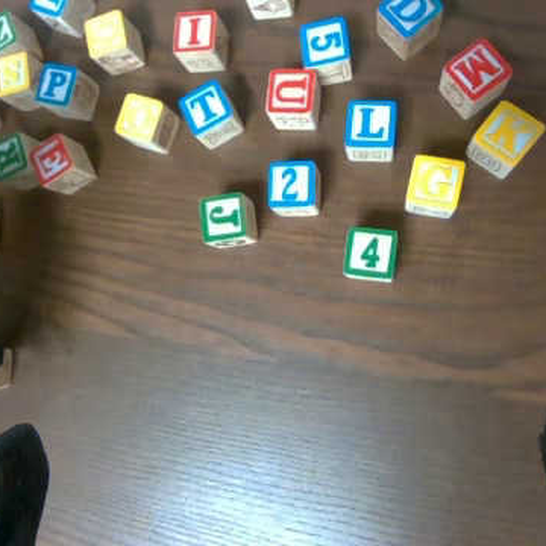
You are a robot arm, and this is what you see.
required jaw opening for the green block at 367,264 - 1.1 inches
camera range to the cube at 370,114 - 12.1 inches
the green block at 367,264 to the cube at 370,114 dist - 3.7 inches
